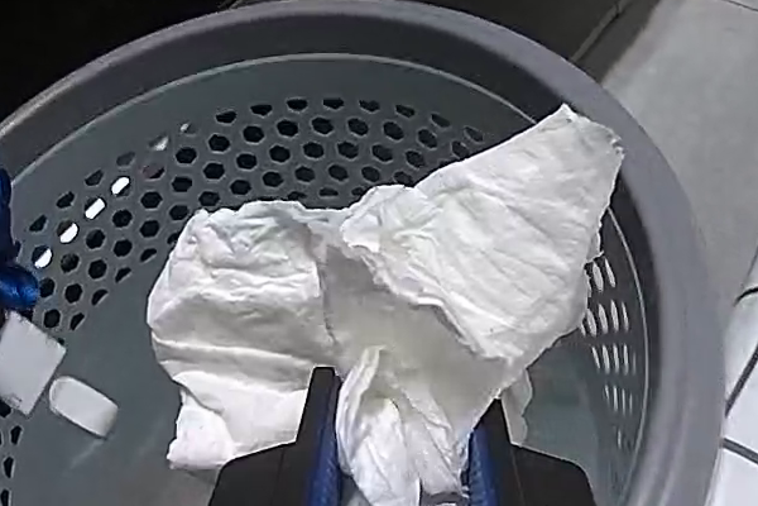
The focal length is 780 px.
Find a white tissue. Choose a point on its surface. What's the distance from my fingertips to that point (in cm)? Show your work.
Where the fingertips would meet: pixel (409, 433), depth ≈ 12.9 cm
White tissue: pixel (437, 290), depth ≈ 12.5 cm
Forward = object depth - fingertip depth = 12.5 - 12.9 = -0.4 cm
Right of the fingertips ≈ 0.4 cm
Down from the fingertips ≈ -2.5 cm
Total distance = √(forward² + right² + down²) = √((-0.4)² + 0.4² + (-2.5)²) = 2.6 cm
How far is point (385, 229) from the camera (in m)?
0.130
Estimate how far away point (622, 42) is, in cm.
88.7
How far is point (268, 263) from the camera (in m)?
0.132
